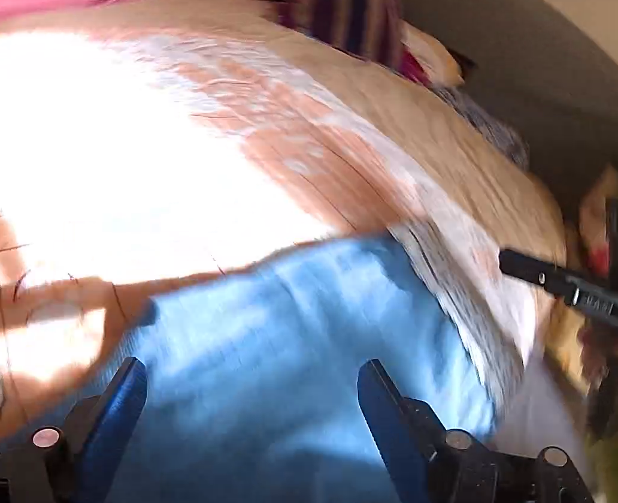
the spot at (355, 64) further from lens than the blue pants at (285, 357)
yes
distance from camera to the spot at (192, 174)?
30.0 cm
Pick the nearer of the spot at (524, 184) and the spot at (475, 104).
the spot at (524, 184)
Please determine whether the spot at (377, 81) is closer to the camera than the spot at (487, 482).
no
What distance is the spot at (372, 165) from the camera at?
45.0 cm
